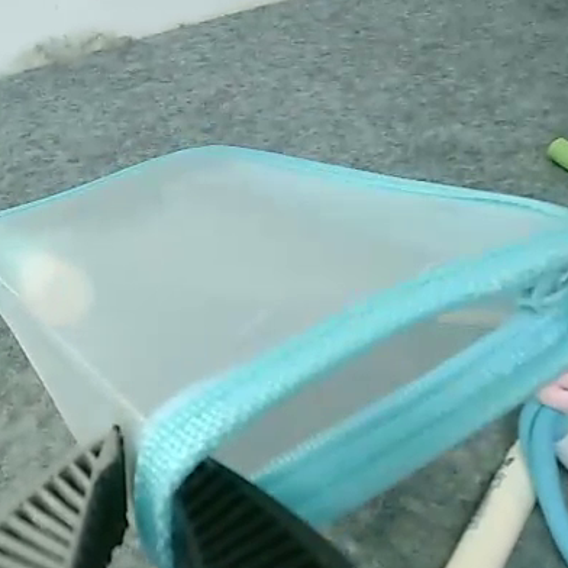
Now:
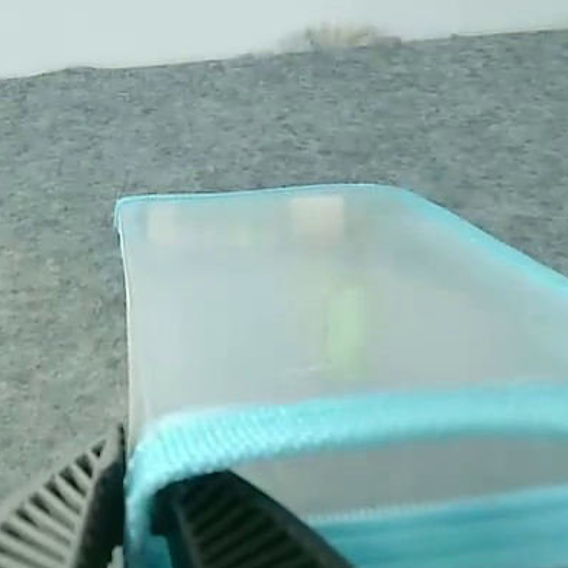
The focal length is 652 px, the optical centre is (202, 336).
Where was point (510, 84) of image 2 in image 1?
[237, 62]
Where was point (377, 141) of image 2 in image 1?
[122, 139]
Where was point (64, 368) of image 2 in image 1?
out of view
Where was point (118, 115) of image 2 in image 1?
out of view
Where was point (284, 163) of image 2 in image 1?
[36, 178]
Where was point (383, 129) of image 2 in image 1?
[126, 127]
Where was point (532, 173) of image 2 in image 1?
[265, 140]
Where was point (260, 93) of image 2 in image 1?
[3, 114]
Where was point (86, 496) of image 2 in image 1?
on the gripper
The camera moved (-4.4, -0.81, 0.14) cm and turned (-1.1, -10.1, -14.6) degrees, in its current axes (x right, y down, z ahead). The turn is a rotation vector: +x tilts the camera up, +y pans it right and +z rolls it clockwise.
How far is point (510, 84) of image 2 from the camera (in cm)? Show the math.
Match in image 1: (237, 62)
Lens distortion: small
Corrected for the turn = (237, 62) rotated by (1.1, 10.1, 14.6) degrees = (428, 71)
Shift in x = 428 − 510 = -82 px
Pixels from centre = 428 − 202 = 226 px
Depth = (focal length × move right − pixels from centre × move ahead) ÷ shift = (652 × (-4.4) − 226 × 0.14) ÷ (-82) = (-2868.8 − 31.64) ÷ (-82) = -2900.44 ÷ (-82) = 35.4 cm
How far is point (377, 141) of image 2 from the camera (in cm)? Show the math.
Match in image 1: (122, 139)
Lens distortion: small
Corrected for the turn = (122, 139) rotated by (1.1, 10.1, 14.6) degrees = (290, 126)
Shift in x = 290 − 377 = -87 px
Pixels from centre = 290 − 202 = 88 px
Depth = (focal length × move right − pixels from centre × move ahead) ÷ shift = (652 × (-4.4) − 88 × 0.14) ÷ (-87) = (-2868.8 − 12.32) ÷ (-87) = -2881.12 ÷ (-87) = 33.1 cm
